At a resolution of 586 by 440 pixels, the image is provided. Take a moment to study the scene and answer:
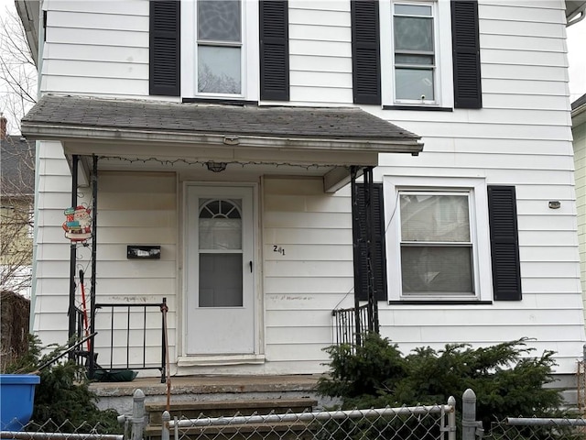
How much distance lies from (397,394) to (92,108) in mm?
4343

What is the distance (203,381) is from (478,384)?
307cm

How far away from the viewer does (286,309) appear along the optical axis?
26.8 feet

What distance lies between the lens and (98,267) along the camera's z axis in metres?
7.84

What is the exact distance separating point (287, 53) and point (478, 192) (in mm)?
2784

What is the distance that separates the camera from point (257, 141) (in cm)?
686

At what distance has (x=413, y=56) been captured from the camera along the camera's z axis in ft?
29.3

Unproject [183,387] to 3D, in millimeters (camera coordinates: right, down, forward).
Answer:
(-970, 1482, 6496)

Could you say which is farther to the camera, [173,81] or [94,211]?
[173,81]

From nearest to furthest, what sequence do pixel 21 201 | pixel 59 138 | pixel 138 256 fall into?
pixel 59 138 < pixel 138 256 < pixel 21 201

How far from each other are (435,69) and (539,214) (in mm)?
2156

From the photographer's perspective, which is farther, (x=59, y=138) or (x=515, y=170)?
(x=515, y=170)

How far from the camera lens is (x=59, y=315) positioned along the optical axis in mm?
7645

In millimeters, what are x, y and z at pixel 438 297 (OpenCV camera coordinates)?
(1686, 899, 8508)

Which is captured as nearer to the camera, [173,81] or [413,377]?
[413,377]

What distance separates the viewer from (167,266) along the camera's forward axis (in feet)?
26.2

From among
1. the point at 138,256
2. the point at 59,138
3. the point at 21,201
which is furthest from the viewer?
the point at 21,201

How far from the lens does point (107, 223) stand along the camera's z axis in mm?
7922

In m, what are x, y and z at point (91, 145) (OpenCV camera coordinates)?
(-1.87, -0.69, 6.78)

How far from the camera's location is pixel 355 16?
344 inches

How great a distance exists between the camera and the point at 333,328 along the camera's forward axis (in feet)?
26.9

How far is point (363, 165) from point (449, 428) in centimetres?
407

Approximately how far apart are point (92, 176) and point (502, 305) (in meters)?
4.83
